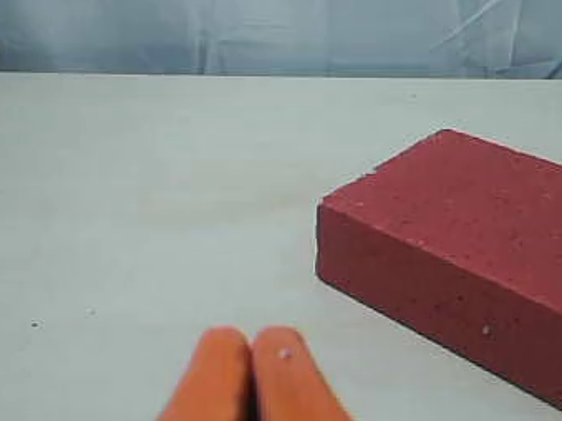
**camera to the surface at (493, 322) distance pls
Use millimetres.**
382 mm

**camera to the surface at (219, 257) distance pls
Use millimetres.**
472 mm

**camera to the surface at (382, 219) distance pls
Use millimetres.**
416 mm

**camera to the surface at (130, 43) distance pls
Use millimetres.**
710 mm

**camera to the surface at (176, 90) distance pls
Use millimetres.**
674 mm

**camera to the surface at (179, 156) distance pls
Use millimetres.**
573 mm

